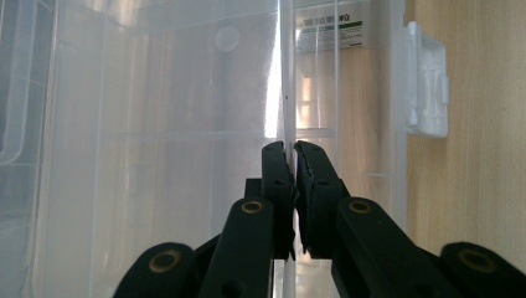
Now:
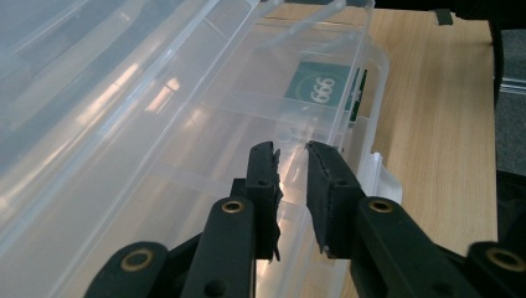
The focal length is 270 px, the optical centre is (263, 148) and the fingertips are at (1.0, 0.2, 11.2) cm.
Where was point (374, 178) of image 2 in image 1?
[414, 56]
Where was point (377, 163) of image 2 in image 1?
[416, 36]
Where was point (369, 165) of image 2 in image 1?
[405, 44]
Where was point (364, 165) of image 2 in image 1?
[398, 46]
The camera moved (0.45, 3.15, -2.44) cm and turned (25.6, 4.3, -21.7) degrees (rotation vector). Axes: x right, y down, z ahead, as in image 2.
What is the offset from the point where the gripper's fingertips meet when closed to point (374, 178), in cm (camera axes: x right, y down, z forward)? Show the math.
Same point in image 1: (414, 56)
Lens distortion: small
Without the rotation = (414, 56) rotated by (-25.6, -4.3, 21.7) degrees = (388, 234)
Disparity in y = 234 - 178 = 56 px
Pixels from centre = 234 - 148 = 86 px
Depth = (focal length * move down - pixels from centre * move ahead) / disparity = (270 * 3.15 - 86 * (-2.44)) / 56 = (850.5 - (-209.84)) / 56 = 1060.34 / 56 = 18.9 cm
Right of the camera = (x - centre x) * depth / focal length = (374 - 263) * 18.9 / 270 = 7.8 cm
Down from the camera = (y - centre y) * depth / focal length = (178 - 148) * 18.9 / 270 = 2.1 cm
From the fingertips = (right, down, depth) - fingertips = (7.8, 2.1, 18.9) - (1.0, 0.2, 11.2) = (6.8, 1.9, 7.7) cm
Between the fingers? no
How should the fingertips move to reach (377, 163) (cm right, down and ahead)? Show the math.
Same point in image 1: (416, 36)
Lens distortion: small
Without the rotation = (416, 36) rotated by (-25.6, -4.3, 21.7) degrees = (392, 217)
Disparity in y = 217 - 163 = 54 px
Pixels from centre = 217 - 148 = 69 px
Depth = (focal length * move down - pixels from centre * move ahead) / disparity = (270 * 3.15 - 69 * (-2.44)) / 54 = (850.5 - (-168.36)) / 54 = 1018.86 / 54 = 18.9 cm
Right of the camera = (x - centre x) * depth / focal length = (377 - 263) * 18.9 / 270 = 8.0 cm
Down from the camera = (y - centre y) * depth / focal length = (163 - 148) * 18.9 / 270 = 1.1 cm
From the fingertips = (right, down, depth) - fingertips = (8.0, 1.1, 18.9) - (1.0, 0.2, 11.2) = (7.0, 0.9, 7.7) cm
Between the fingers? no
